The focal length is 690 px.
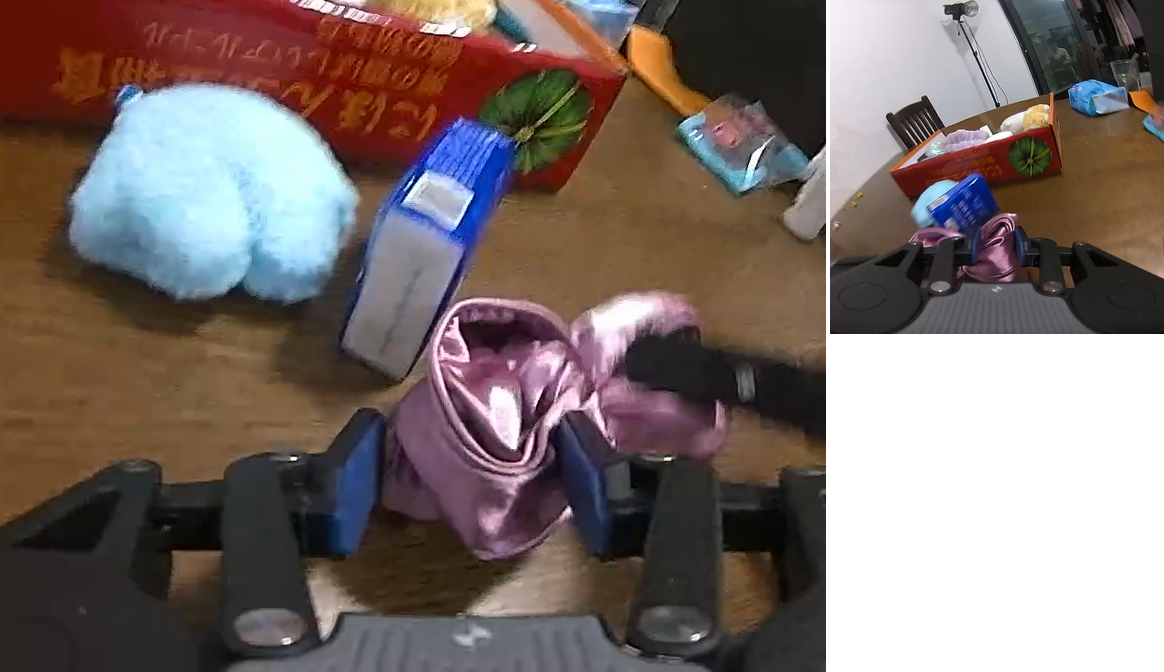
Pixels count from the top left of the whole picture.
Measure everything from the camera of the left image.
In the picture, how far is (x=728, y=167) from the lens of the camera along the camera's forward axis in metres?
0.441

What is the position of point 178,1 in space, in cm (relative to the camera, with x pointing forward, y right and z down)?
(20.6, -8.2, -10.9)

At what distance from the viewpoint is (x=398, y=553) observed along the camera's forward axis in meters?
0.169

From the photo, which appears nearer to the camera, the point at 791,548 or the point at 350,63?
the point at 791,548

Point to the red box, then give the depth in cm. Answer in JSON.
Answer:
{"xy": [182, 35], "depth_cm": 21.6}

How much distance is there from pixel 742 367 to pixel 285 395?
122 mm

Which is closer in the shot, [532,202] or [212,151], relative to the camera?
[212,151]

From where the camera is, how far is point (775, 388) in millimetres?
153

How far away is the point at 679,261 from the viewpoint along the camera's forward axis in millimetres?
329

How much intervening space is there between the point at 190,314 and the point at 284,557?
132 millimetres

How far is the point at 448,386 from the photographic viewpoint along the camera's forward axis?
14.8 cm

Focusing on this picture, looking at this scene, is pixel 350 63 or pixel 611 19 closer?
pixel 350 63

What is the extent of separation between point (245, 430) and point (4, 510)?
0.067 m

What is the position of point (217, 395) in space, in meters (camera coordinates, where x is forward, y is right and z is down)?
(0.183, -0.053, 0.017)

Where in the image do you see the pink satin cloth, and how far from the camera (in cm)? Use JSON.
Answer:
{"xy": [505, 407], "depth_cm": 15.0}

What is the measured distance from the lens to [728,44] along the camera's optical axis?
1.822 ft

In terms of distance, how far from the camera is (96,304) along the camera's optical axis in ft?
0.611

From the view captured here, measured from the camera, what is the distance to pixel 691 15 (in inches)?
23.81

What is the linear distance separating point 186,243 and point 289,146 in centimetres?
4.8
